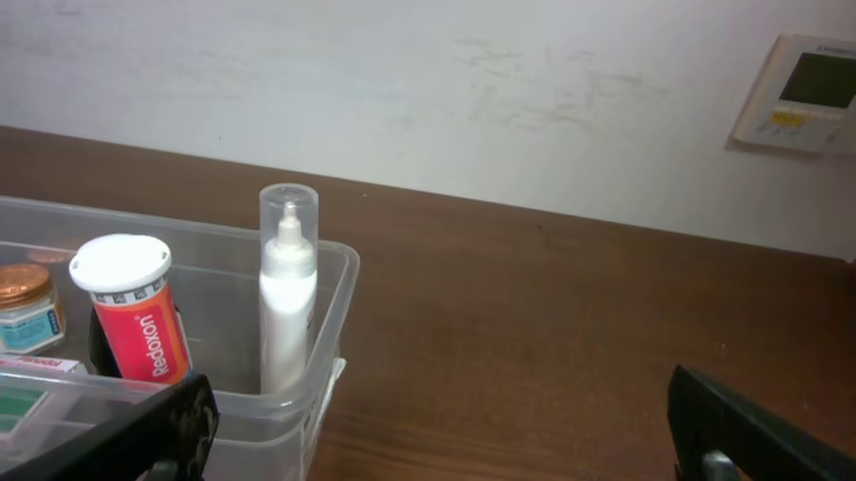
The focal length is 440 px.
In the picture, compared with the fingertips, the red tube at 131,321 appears higher.
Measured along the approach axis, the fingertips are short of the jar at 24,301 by 160mm.
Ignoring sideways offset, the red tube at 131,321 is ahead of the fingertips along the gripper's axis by 77mm.
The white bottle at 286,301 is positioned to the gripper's left.
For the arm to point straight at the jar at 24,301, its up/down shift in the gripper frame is 79mm down.
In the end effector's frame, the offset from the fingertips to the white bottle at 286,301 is 75mm to the left, 57mm down and 126mm forward.
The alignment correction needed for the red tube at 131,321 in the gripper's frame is 123mm to the left and 35mm down.
